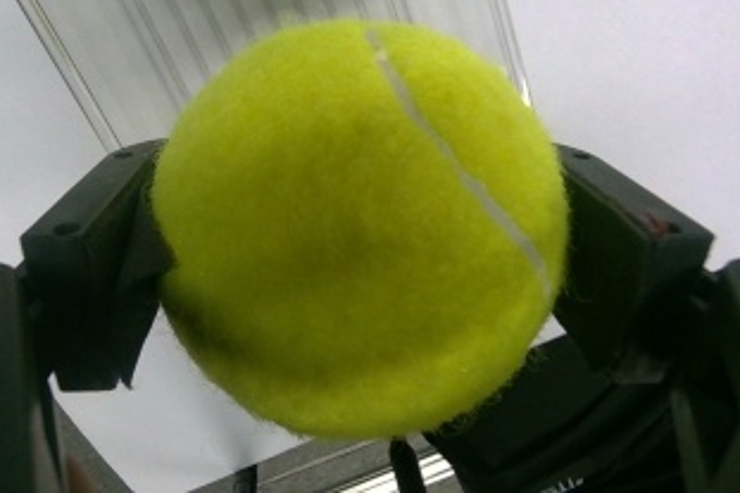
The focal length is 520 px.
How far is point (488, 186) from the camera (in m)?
0.065
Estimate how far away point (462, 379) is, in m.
0.070
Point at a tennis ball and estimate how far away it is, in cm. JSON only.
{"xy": [360, 210], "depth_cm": 6.4}
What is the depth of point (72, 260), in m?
0.069
